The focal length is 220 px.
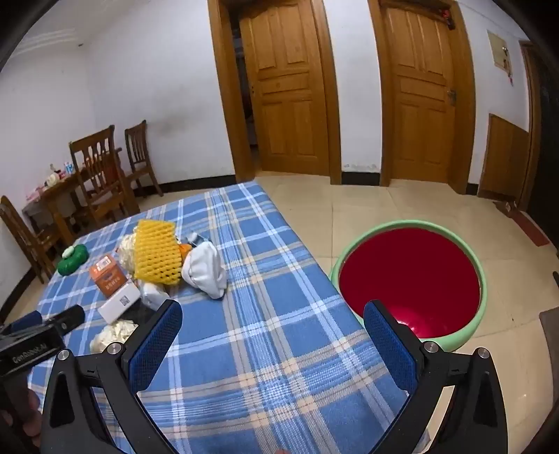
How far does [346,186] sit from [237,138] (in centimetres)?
105.1

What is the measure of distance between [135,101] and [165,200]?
1.23 metres

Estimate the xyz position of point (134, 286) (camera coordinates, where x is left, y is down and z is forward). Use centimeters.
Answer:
(14.1, 4.7, 18.1)

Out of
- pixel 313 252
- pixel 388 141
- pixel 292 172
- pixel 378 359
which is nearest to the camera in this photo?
pixel 378 359

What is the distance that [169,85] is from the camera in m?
1.50

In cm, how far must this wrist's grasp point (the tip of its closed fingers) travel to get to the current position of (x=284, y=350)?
7.2

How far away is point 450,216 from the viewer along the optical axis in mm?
1230

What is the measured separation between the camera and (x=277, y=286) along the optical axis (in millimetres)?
233

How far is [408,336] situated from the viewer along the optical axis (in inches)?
2.72

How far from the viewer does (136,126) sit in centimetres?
176.2

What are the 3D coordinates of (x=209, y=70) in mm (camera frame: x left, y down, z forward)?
(570, -1466, 1394)

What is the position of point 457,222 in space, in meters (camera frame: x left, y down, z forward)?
(-1.327, -0.121, 1.156)

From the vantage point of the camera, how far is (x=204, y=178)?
2.09 m

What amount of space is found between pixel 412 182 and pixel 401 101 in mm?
788

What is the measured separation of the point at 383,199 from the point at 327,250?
0.78 m

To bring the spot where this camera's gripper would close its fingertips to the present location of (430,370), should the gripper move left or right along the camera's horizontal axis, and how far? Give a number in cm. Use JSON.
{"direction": "right", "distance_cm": 5.2}

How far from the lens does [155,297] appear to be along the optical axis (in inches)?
7.93

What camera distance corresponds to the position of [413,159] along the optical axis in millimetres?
1669

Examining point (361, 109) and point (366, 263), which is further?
point (361, 109)

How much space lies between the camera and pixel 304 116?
175.3 centimetres

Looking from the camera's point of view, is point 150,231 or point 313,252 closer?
point 150,231

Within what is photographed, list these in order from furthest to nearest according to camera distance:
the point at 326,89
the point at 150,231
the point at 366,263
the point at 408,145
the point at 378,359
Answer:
1. the point at 408,145
2. the point at 326,89
3. the point at 366,263
4. the point at 150,231
5. the point at 378,359

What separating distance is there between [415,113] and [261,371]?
7.170ft

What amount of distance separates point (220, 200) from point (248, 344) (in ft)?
1.11

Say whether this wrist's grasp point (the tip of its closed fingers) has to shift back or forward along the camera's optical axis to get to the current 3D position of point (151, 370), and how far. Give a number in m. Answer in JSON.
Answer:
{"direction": "back", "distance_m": 0.063}

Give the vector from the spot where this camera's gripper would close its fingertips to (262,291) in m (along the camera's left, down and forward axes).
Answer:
(0.014, 0.020, 0.100)

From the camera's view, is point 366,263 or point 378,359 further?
point 366,263
